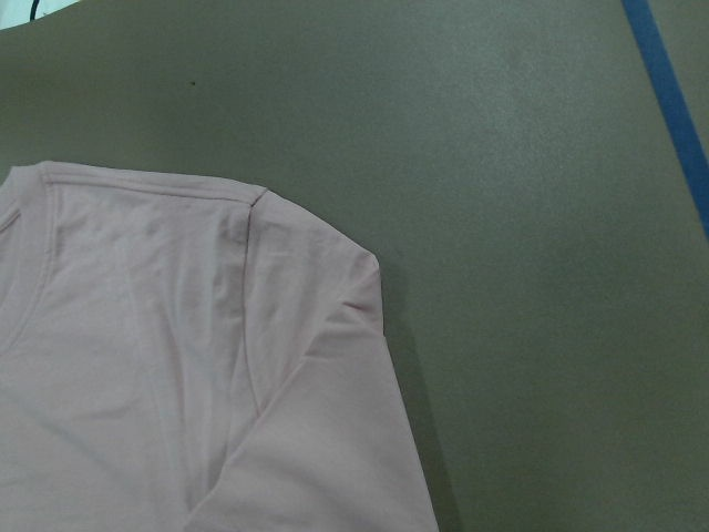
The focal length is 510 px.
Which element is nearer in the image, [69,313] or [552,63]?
[552,63]

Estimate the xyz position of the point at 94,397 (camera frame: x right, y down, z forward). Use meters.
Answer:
(-0.132, 0.067, 0.259)

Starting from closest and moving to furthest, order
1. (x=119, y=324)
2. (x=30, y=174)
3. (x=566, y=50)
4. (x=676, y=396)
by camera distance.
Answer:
(x=676, y=396) < (x=566, y=50) < (x=119, y=324) < (x=30, y=174)

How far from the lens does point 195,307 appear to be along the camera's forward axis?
0.254 m

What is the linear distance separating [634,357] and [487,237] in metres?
0.077

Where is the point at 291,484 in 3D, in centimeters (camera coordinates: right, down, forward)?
(-2.9, 9.9, 23.0)

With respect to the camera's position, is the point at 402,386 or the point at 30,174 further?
the point at 30,174

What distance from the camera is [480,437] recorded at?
0.710ft

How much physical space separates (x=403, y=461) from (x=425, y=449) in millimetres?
11

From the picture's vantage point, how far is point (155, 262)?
264 mm

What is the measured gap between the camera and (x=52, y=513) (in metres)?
0.255

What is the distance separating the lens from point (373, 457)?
0.732 feet

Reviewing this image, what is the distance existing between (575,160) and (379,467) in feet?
0.524

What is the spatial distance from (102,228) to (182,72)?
3.76 inches

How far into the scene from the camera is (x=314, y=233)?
0.246 meters

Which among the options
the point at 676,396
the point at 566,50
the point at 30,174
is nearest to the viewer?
the point at 676,396

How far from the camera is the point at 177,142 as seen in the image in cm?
27.4

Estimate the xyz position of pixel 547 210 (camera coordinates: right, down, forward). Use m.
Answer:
(0.084, -0.024, 0.226)

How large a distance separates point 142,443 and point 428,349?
14.7cm

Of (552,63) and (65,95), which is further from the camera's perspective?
(65,95)

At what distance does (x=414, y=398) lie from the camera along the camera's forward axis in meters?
0.225

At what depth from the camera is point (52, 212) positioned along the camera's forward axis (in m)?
0.283

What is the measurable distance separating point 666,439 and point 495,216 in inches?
4.41
